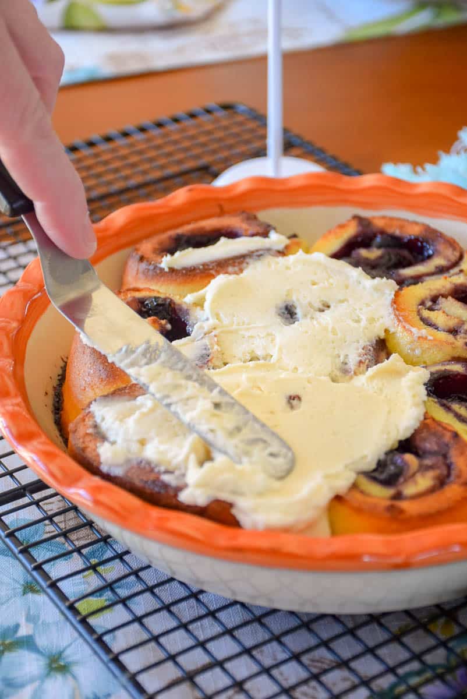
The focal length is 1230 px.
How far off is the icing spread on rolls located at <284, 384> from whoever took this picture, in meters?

about 0.457 meters

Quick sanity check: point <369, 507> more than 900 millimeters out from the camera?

no

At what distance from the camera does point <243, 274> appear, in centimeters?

about 52.4 centimeters

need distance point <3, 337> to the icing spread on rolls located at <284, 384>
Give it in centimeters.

about 11.9 centimeters

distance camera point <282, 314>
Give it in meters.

about 0.508 meters

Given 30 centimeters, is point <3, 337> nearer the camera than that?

no

